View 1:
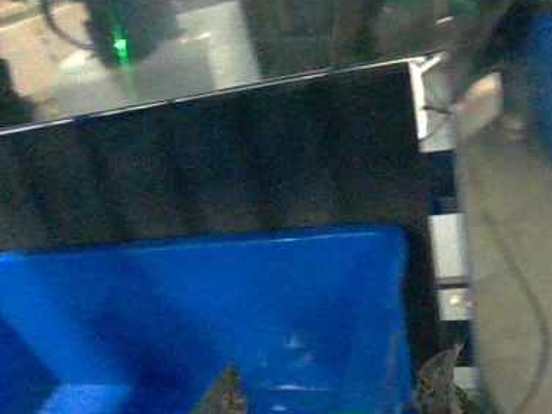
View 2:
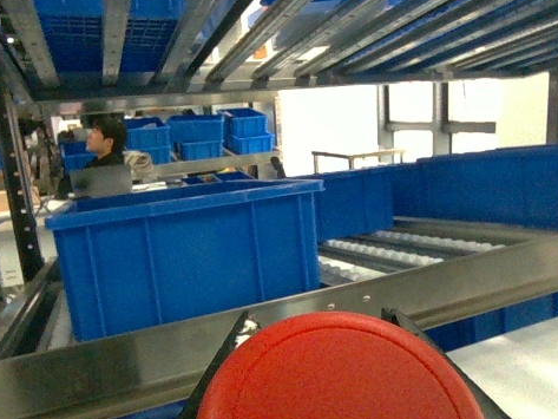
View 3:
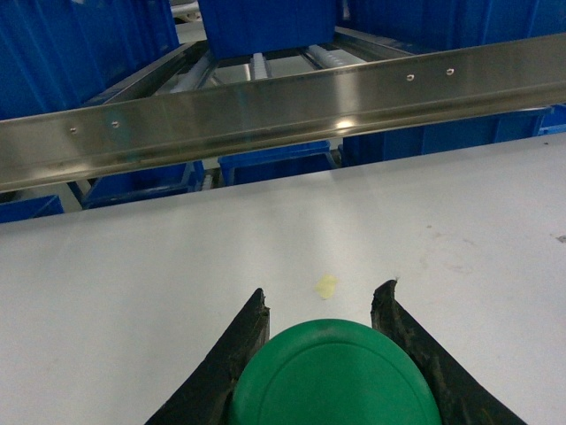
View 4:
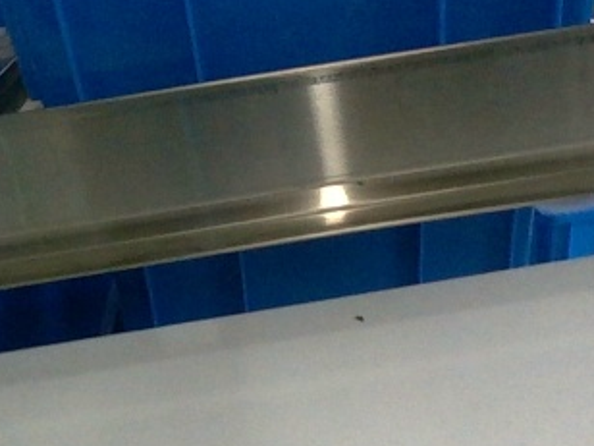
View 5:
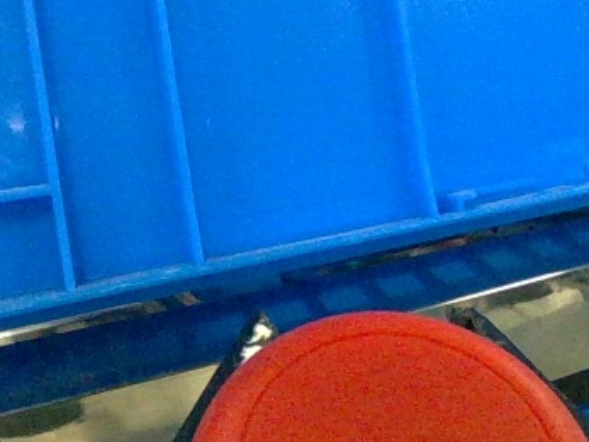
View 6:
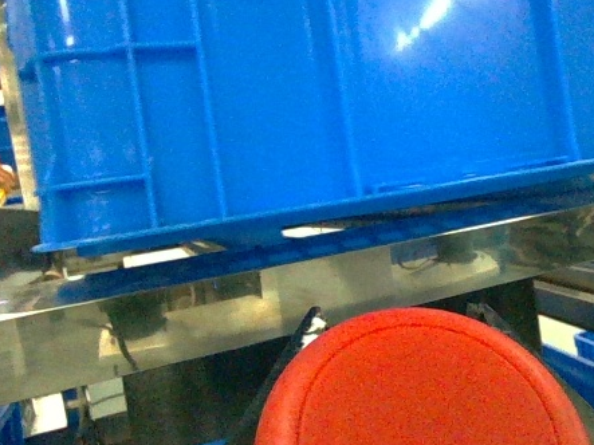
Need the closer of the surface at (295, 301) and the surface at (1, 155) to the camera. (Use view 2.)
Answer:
surface at (295, 301)
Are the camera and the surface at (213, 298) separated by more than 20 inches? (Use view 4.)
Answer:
yes
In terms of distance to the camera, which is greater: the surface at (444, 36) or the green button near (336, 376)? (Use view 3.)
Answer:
surface at (444, 36)
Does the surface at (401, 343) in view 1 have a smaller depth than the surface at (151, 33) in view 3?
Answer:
yes
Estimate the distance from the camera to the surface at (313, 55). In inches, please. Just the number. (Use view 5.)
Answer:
5.7
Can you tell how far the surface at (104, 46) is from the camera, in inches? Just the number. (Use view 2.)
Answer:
33.8
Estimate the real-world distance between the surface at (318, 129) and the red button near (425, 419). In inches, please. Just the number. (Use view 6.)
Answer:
7.8
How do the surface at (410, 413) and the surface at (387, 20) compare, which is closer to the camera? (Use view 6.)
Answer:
surface at (410, 413)
